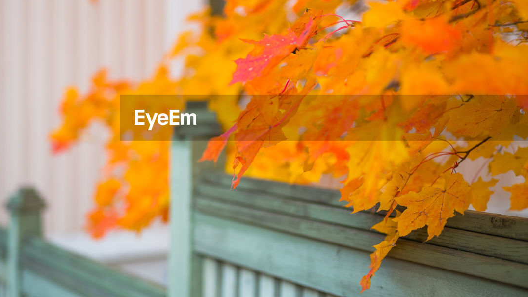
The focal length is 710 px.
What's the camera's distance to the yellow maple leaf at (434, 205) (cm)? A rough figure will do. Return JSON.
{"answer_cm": 94}
